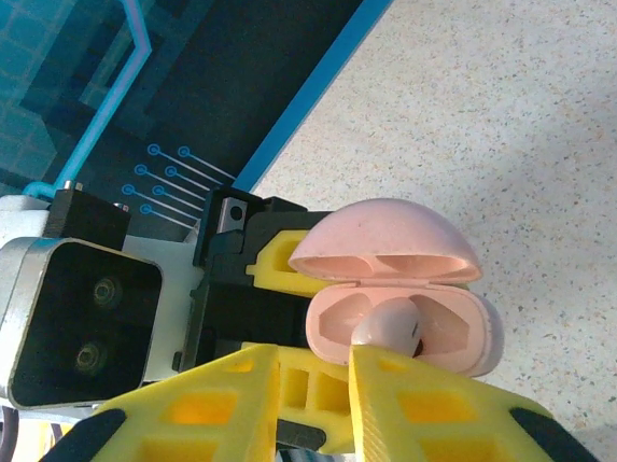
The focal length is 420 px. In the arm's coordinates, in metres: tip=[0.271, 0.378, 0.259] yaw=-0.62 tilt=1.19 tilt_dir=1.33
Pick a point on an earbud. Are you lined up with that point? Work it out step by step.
Earbud: at (393, 326)
Where the gripper would land if lowered straight down: (598, 437)
Error right in the picture ~ 0.016 m (as if seen from straight overhead; perspective puts the point's pixel left of the landing spot)
Error up in the picture ~ 0.007 m
Picture right, in the arm's axes = (cos(yaw), sin(yaw)) = (cos(-0.62), sin(-0.62)) = (0.814, -0.581)
Picture up, in the arm's axes = (-sin(yaw), cos(yaw)) = (0.581, 0.814)
Move = error right * picture right + error up * picture up = 0.016 * (0.814, -0.581) + 0.007 * (0.581, 0.814) = (0.017, -0.004) m
Goal = tip + move = (0.271, 0.378) + (0.017, -0.004) = (0.288, 0.374) m
Distance to move = sqrt(0.017**2 + (-0.004)**2) = 0.017 m
Lined up (within 0.02 m)? 0.017 < 0.02, so yes
